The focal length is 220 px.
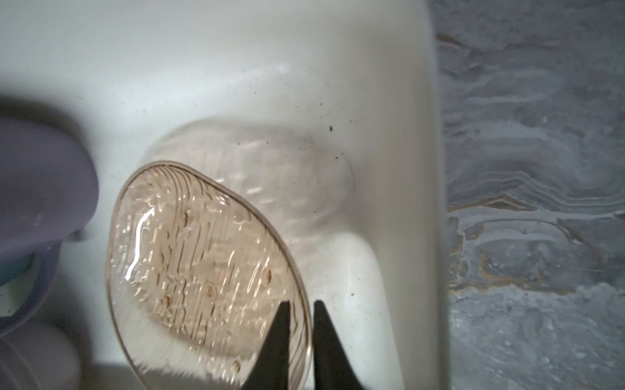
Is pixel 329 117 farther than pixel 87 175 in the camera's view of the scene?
No

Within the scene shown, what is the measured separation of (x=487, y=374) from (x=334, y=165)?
13.9 cm

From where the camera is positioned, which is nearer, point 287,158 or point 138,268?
point 287,158

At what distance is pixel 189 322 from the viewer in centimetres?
14.2

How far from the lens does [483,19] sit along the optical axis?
0.099 metres

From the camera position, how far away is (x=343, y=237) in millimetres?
125

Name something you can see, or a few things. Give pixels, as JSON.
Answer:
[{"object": "lilac mug", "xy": [41, 169]}, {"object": "translucent brownish glass plate", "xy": [202, 263]}]

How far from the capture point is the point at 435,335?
0.124 m

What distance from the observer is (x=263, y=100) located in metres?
0.121

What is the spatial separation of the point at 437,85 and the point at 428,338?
0.425 ft

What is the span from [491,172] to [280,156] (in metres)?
0.107

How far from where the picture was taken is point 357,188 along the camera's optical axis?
11.9 centimetres

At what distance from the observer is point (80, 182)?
0.477 ft

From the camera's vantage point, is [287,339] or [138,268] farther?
[138,268]

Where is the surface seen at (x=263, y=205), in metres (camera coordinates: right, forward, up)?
(-0.023, 0.131, -0.009)

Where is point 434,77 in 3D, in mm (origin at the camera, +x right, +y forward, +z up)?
(65, 107, 51)

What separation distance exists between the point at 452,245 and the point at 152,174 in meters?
0.173

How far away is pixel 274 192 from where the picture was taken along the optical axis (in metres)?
0.129
